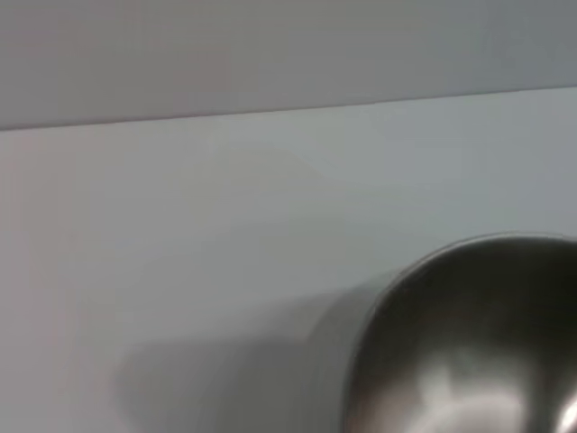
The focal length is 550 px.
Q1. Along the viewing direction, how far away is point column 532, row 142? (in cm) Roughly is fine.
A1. About 46 centimeters.

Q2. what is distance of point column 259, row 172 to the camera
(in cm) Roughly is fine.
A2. About 41 centimeters.

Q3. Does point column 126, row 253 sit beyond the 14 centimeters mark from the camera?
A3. Yes.

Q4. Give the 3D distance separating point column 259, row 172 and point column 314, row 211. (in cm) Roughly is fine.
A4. About 5 centimeters.

